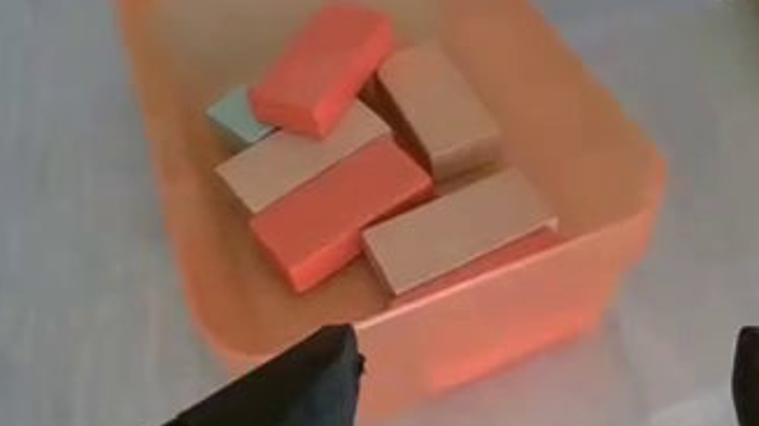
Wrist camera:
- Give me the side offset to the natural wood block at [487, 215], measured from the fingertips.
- 5 mm left, more or less.
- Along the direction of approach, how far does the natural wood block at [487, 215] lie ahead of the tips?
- That'd be 148 mm.
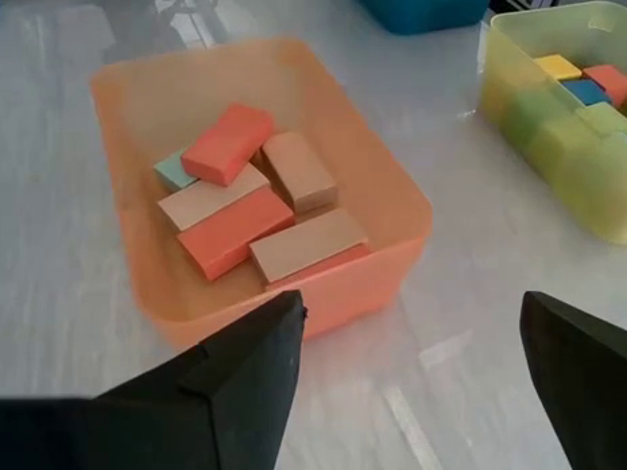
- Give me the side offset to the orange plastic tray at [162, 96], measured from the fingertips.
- 137 mm left, more or less.
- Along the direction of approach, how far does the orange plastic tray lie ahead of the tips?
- That'd be 186 mm.
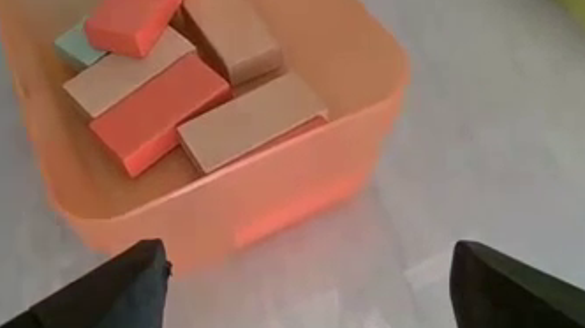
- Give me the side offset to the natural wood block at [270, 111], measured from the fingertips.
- 3 mm left, more or less.
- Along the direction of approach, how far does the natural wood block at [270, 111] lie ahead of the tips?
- That'd be 148 mm.
